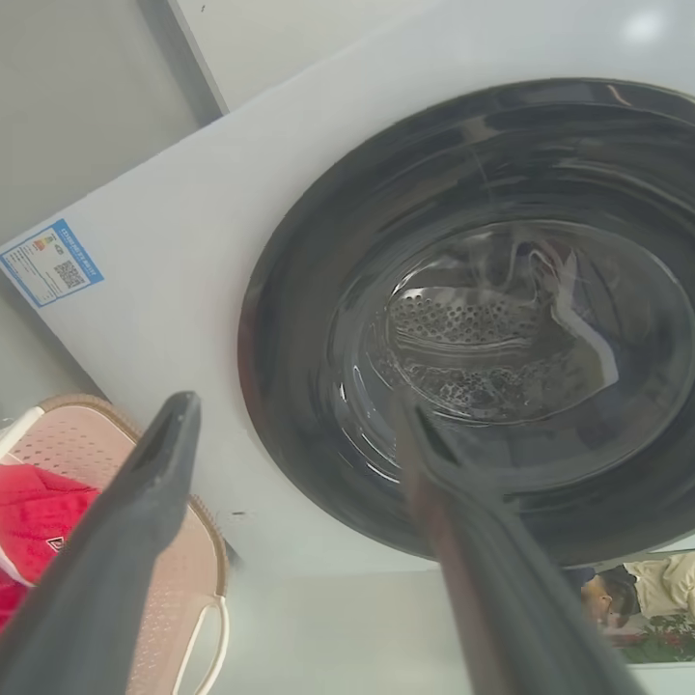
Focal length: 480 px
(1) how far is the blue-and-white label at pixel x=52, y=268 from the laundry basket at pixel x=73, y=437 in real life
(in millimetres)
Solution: Straight line: 175 millimetres.
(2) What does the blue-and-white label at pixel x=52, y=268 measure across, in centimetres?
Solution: 6 centimetres or so.
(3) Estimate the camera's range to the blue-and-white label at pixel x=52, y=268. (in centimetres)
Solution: 48 centimetres or so.
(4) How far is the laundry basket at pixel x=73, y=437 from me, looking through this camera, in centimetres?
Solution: The camera is 46 centimetres from the laundry basket at pixel x=73, y=437.
